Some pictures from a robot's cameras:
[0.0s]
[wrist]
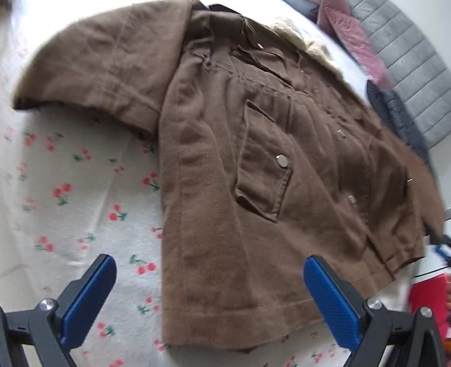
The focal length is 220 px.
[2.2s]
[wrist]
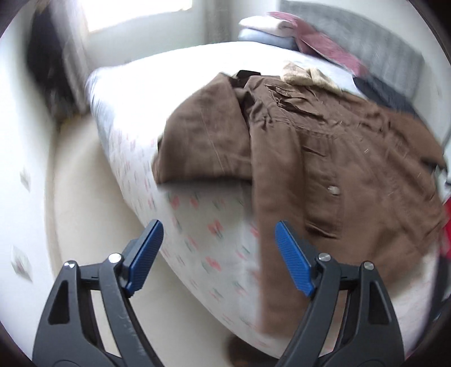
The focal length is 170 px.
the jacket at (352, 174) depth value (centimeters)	23.0
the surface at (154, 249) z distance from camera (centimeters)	9.6
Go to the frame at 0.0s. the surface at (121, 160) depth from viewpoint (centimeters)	17.1
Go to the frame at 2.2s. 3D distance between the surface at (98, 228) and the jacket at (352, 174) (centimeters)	96.3
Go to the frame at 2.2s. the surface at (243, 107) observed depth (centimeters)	34.2
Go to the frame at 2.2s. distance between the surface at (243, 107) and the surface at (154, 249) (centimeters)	32.9
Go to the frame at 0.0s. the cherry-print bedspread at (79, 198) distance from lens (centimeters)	14.4
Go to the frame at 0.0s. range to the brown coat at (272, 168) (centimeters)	24.8
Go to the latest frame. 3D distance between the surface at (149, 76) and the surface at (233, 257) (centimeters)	73.3
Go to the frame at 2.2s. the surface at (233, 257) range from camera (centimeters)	17.5
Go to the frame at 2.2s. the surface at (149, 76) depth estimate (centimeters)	58.5
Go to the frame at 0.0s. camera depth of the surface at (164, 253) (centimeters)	13.9
